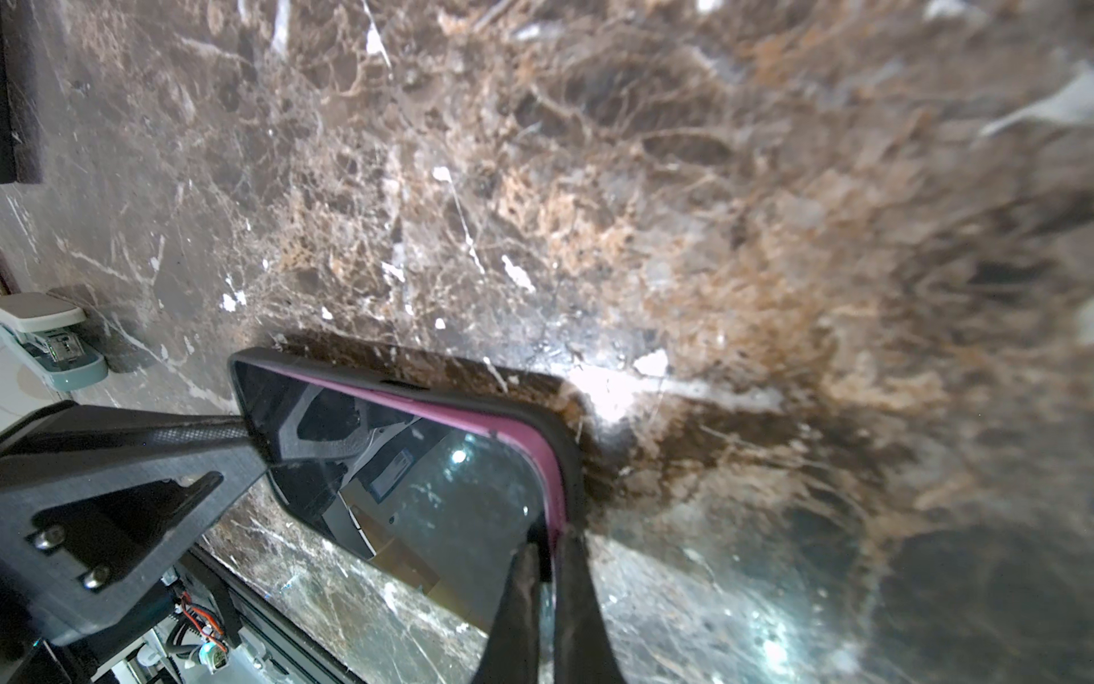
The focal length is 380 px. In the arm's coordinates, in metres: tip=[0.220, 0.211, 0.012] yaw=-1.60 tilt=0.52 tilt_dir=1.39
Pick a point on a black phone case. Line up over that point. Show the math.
Black phone case: at (571, 457)
Where the gripper would land: (568, 516)
Error right in the picture ≈ 0.002 m
Error up in the picture ≈ 0.022 m
Picture right, in the arm's axes = (cos(yaw), sin(yaw)) = (cos(-1.60), sin(-1.60)) = (-0.029, -1.000)
Picture up, in the arm's axes = (-sin(yaw), cos(yaw)) = (1.000, -0.029)
Move = error right × picture right + error up × picture up = 0.002 × (-0.029, -1.000) + 0.022 × (1.000, -0.029) = (0.022, -0.003) m
Target = tip + move = (0.220, 0.211) + (0.022, -0.003) = (0.242, 0.208) m
Length of the move = √(0.022² + (-0.003)²) = 0.022 m
Lined up before moving (within 0.02 m)? 0.022 ≥ 0.02, so no
